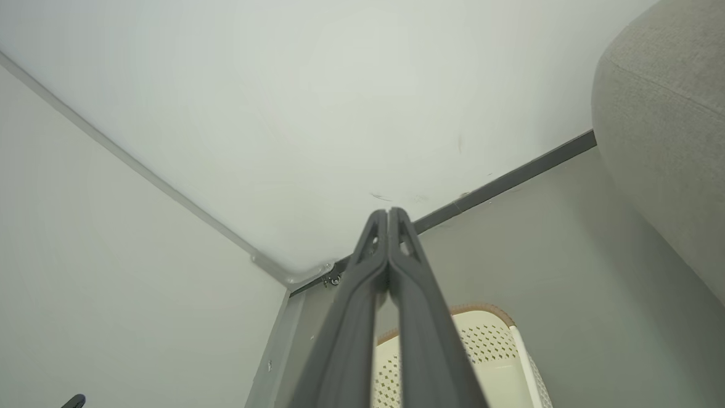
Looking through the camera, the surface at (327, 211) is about 93.0 centimetres away.
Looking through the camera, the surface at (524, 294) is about 58.0 centimetres away.
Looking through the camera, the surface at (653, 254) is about 47.2 centimetres away.
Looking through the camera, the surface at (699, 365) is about 35.2 centimetres away.
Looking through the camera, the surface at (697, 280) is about 40.8 centimetres away.
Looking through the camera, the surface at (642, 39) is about 31.3 centimetres away.
